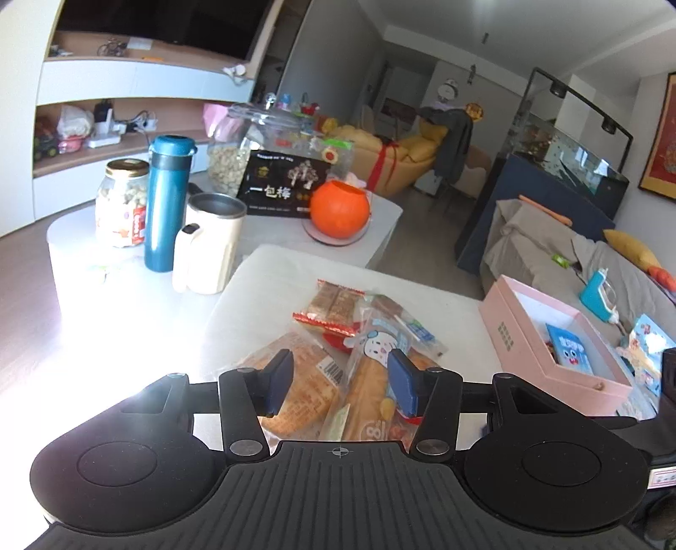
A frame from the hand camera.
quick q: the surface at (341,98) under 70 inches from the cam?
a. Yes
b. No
b.
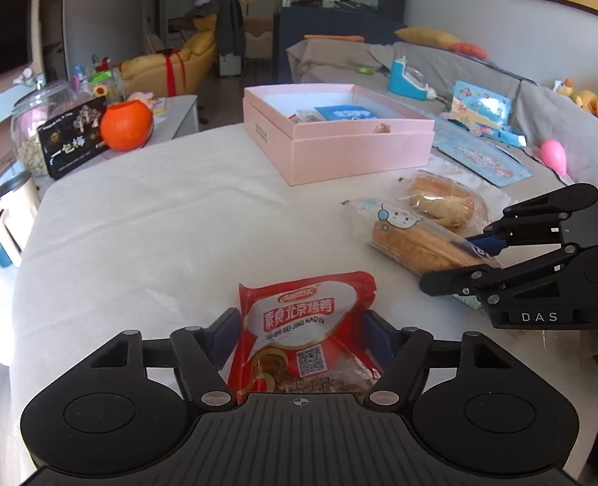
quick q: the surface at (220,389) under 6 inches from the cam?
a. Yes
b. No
a.
